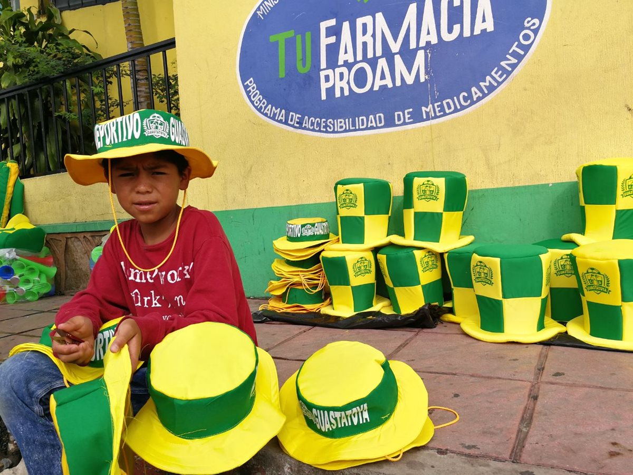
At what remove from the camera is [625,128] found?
2.57 meters

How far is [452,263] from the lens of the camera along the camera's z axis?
106 inches

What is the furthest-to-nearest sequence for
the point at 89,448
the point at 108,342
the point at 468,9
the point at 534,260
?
the point at 468,9
the point at 534,260
the point at 108,342
the point at 89,448

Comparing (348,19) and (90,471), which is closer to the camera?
(90,471)

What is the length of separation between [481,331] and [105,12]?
619 centimetres

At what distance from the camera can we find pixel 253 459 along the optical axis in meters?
1.45

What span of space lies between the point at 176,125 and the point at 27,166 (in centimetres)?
495

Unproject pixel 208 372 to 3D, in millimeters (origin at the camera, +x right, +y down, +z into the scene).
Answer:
(-254, 318, 1172)

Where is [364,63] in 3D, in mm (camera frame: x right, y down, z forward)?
(310, -1116, 3197)

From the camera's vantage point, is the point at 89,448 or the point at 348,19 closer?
the point at 89,448

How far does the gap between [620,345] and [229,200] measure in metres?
2.73

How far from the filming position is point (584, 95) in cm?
266

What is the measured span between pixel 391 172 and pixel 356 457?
7.18 ft

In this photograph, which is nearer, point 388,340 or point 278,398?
point 278,398

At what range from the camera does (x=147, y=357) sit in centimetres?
138

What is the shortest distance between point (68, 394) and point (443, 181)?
213cm

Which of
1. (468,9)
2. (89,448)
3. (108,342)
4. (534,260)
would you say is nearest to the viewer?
(89,448)

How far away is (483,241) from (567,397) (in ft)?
4.70

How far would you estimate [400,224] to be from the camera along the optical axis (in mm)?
3217

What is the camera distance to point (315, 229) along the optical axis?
10.3ft

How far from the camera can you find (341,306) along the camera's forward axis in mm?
3061

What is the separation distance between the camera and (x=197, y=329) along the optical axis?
1238 mm

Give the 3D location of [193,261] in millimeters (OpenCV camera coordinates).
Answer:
(-380, 74, 1545)
